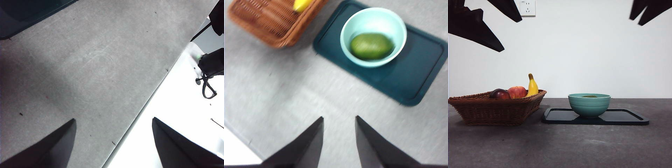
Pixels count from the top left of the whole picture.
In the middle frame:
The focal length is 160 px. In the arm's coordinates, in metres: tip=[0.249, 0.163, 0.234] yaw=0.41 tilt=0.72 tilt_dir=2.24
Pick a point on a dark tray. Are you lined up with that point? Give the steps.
Dark tray: at (427, 66)
Where the gripper would land if lowered vertically: (360, 130)
Error right in the image ≈ 0.140 m
Error up in the image ≈ 0.128 m
Image right, in the arm's axes = (cos(yaw), sin(yaw)) = (cos(0.41), sin(0.41)) = (0.917, 0.399)
Image up, in the arm's axes = (-sin(yaw), cos(yaw)) = (-0.399, 0.917)
Move = error right × image right + error up × image up = 0.140 × (0.917, 0.399) + 0.128 × (-0.399, 0.917) = (0.077, 0.173) m
Goal = tip + move = (0.249, 0.163) + (0.077, 0.173) = (0.326, 0.336) m
Length of the move = √(0.077² + 0.173²) = 0.189 m
Lined up (within 0.02 m)? 0.189 ≥ 0.02, so no
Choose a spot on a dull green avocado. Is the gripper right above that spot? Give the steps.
Dull green avocado: at (371, 46)
Where the gripper would land if lowered vertically: (360, 130)
Error right in the image ≈ 0.030 m
Error up in the image ≈ 0.154 m
Image right, in the arm's axes = (cos(yaw), sin(yaw)) = (cos(0.41), sin(0.41)) = (0.917, 0.399)
Image up, in the arm's axes = (-sin(yaw), cos(yaw)) = (-0.399, 0.917)
Move = error right × image right + error up × image up = 0.030 × (0.917, 0.399) + 0.154 × (-0.399, 0.917) = (-0.034, 0.153) m
Goal = tip + move = (0.249, 0.163) + (-0.034, 0.153) = (0.215, 0.316) m
Length of the move = √((-0.034)² + 0.153²) = 0.157 m
Lined up (within 0.02 m)? 0.157 ≥ 0.02, so no
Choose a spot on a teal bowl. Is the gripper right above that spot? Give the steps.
Teal bowl: at (398, 24)
Where the gripper would land if lowered vertically: (360, 130)
Error right in the image ≈ 0.082 m
Error up in the image ≈ 0.192 m
Image right, in the arm's axes = (cos(yaw), sin(yaw)) = (cos(0.41), sin(0.41)) = (0.917, 0.399)
Image up, in the arm's axes = (-sin(yaw), cos(yaw)) = (-0.399, 0.917)
Move = error right × image right + error up × image up = 0.082 × (0.917, 0.399) + 0.192 × (-0.399, 0.917) = (-0.001, 0.209) m
Goal = tip + move = (0.249, 0.163) + (-0.001, 0.209) = (0.248, 0.372) m
Length of the move = √((-0.001)² + 0.209²) = 0.209 m
Lined up (within 0.02 m)? 0.209 ≥ 0.02, so no
